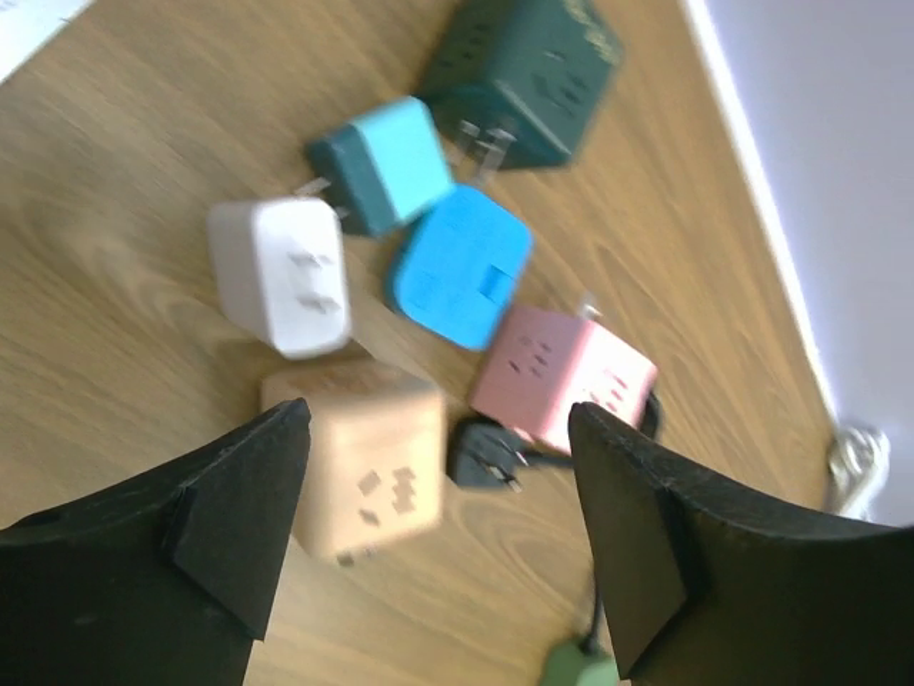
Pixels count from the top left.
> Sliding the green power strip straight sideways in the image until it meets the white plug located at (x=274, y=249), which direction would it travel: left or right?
left
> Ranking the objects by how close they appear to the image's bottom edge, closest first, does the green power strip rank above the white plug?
yes
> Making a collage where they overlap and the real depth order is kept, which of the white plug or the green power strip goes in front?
the white plug
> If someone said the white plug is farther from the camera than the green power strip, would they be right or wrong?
wrong
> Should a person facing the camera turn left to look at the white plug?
no
